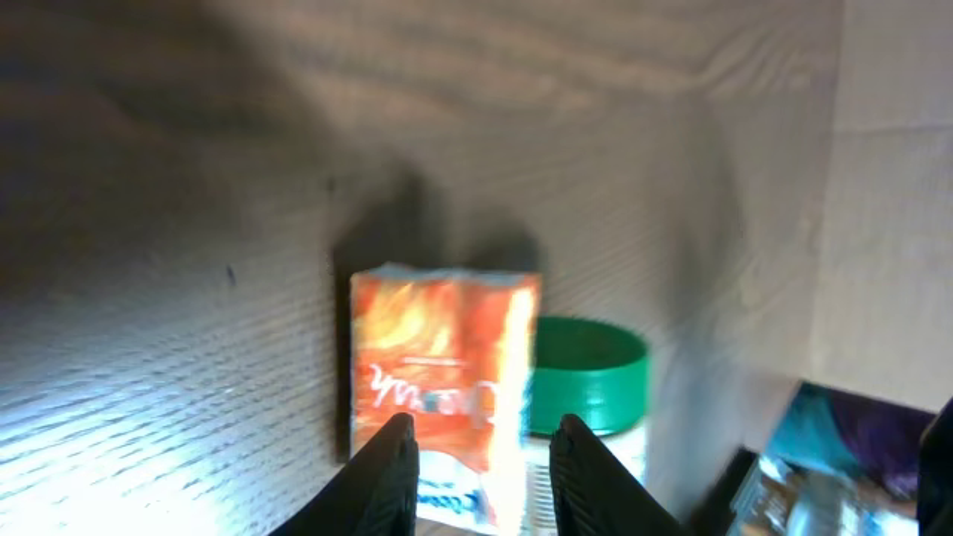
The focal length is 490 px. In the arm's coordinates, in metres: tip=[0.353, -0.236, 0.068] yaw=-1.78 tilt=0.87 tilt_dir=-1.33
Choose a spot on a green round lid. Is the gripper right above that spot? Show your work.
Green round lid: pixel (590, 374)
Where the gripper would land: (297, 359)
Gap right in the picture ≈ 0.067 m
Gap up in the picture ≈ -0.006 m
Picture right, in the arm's axes = (cos(yaw), sin(yaw)) = (cos(-1.78), sin(-1.78)) = (-0.208, -0.978)
Picture up, in the arm's axes = (-sin(yaw), cos(yaw)) = (0.978, -0.208)
Move = gap right × picture right + gap up × picture up = 0.067 × (-0.208, -0.978) + (-0.006) × (0.978, -0.208) = (-0.020, -0.064) m
New position = tip + move = (0.353, -0.236) + (-0.020, -0.064) = (0.333, -0.300) m
Distance to move = √((-0.020)² + (-0.064)²) = 0.067 m
Lined up (within 0.02 m)? 0.067 ≥ 0.02, so no
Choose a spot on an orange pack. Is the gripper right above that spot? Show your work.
Orange pack: pixel (444, 320)
Where the gripper would land: (297, 359)
Gap right in the picture ≈ 0.024 m
Gap up in the picture ≈ 0.014 m
Picture right, in the arm's axes = (cos(yaw), sin(yaw)) = (cos(-1.78), sin(-1.78)) = (-0.208, -0.978)
Picture up, in the arm's axes = (-sin(yaw), cos(yaw)) = (0.978, -0.208)
Move = gap right × picture right + gap up × picture up = 0.024 × (-0.208, -0.978) + 0.014 × (0.978, -0.208) = (0.009, -0.026) m
New position = tip + move = (0.353, -0.236) + (0.009, -0.026) = (0.362, -0.262) m
Distance to move = √(0.009² + (-0.026)²) = 0.028 m
Lined up (within 0.02 m)? 0.028 ≥ 0.02, so no
